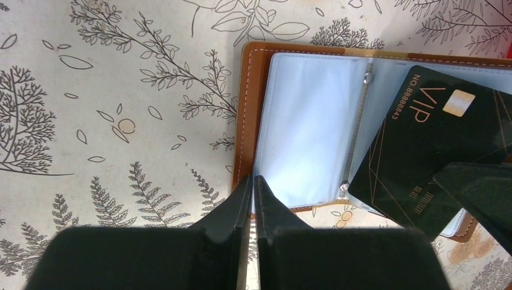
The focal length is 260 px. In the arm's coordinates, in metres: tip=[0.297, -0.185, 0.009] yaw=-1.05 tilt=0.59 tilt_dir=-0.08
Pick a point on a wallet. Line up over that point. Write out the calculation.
Wallet: pixel (301, 157)
Where the gripper would land: (250, 176)
Offset right in the picture ≈ 0.030 m
Offset up in the picture ≈ 0.010 m
Picture right, in the arm's axes = (cos(yaw), sin(yaw)) = (cos(-1.05), sin(-1.05)) = (0.498, -0.867)
Picture up, in the arm's axes = (-sin(yaw), cos(yaw)) = (0.867, 0.498)
Move = offset right * picture right + offset up * picture up = 0.030 * (0.498, -0.867) + 0.010 * (0.867, 0.498) = (0.024, -0.021) m
Target = tip + move = (0.297, -0.185) + (0.024, -0.021) = (0.321, -0.206) m
Distance to move = sqrt(0.024^2 + (-0.021)^2) = 0.032 m
Lined up already (within 0.02 m)? 0.032 >= 0.02, so no
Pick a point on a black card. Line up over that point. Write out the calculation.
Black card: pixel (447, 124)
Where the gripper would land: (250, 176)
Offset right in the picture ≈ 0.087 m
Offset up in the picture ≈ 0.037 m
Picture right, in the arm's axes = (cos(yaw), sin(yaw)) = (cos(-1.05), sin(-1.05)) = (0.498, -0.867)
Picture up, in the arm's axes = (-sin(yaw), cos(yaw)) = (0.867, 0.498)
Move = offset right * picture right + offset up * picture up = 0.087 * (0.498, -0.867) + 0.037 * (0.867, 0.498) = (0.075, -0.057) m
Target = tip + move = (0.297, -0.185) + (0.075, -0.057) = (0.372, -0.242) m
Distance to move = sqrt(0.075^2 + (-0.057)^2) = 0.094 m
Lined up already (within 0.02 m)? 0.094 >= 0.02, so no
